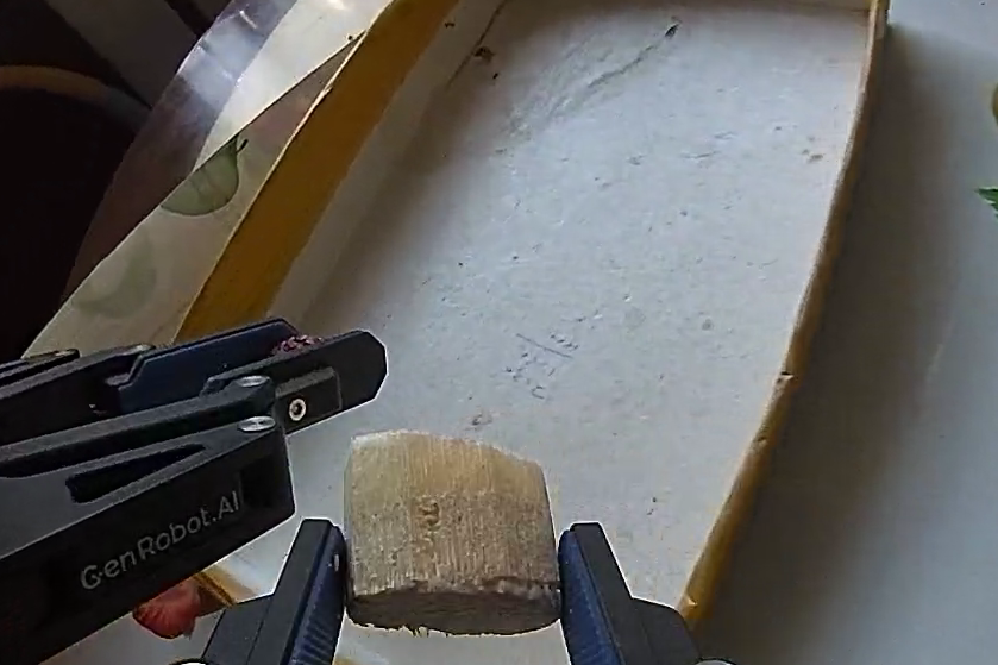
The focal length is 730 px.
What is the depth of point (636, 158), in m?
0.251
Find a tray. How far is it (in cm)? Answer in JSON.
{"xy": [576, 169], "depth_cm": 26.0}
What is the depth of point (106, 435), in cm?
12.5
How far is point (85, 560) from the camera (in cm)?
9.6
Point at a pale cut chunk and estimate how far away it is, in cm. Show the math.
Position in the image: (450, 524)
Opposite edges: (347, 532), (552, 532)
Size in pixels = 552 - 347 = 205 px
Physical size ≈ 3.4 cm
Depth = focal length × physical size / size in pixels = 730 × 3.4 / 205 = 12.1 cm
